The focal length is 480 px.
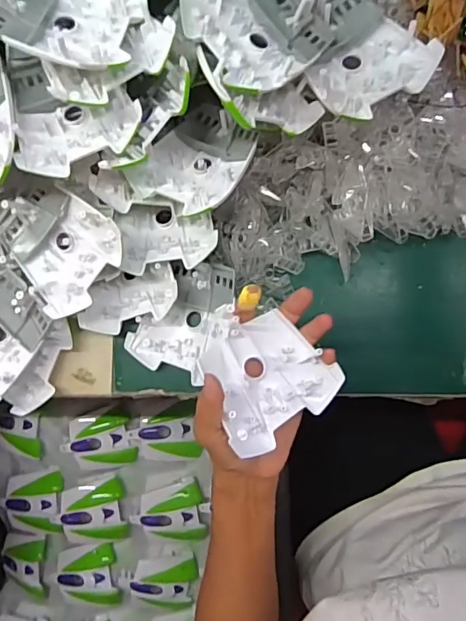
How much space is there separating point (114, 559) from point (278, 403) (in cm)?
48.7

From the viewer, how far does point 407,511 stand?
48.1 centimetres

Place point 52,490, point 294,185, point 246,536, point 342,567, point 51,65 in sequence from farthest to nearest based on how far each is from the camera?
point 52,490 → point 342,567 → point 294,185 → point 246,536 → point 51,65

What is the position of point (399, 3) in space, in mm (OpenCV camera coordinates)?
(140, -258, 403)

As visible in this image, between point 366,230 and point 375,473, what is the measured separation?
0.360 meters

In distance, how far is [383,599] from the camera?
30.1cm

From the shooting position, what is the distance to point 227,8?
14.85 inches

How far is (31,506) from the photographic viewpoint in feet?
2.313

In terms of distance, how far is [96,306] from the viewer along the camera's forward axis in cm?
46.2

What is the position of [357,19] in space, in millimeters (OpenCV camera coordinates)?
(102, -240, 396)

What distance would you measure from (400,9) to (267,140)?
5.93 inches

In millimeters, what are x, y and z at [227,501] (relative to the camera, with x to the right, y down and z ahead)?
(-5, 158, 396)

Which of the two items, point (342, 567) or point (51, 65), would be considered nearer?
point (51, 65)

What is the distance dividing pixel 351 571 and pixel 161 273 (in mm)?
348

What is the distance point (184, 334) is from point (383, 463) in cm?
33.8

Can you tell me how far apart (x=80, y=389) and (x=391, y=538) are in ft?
1.102

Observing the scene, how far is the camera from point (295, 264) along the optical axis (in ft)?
1.465

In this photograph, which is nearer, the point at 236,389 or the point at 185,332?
the point at 236,389

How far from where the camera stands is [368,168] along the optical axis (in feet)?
1.376

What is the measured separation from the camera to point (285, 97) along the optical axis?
39.9cm

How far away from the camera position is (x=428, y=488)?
1.641 ft

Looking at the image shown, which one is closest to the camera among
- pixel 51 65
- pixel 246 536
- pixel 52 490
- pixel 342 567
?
pixel 51 65
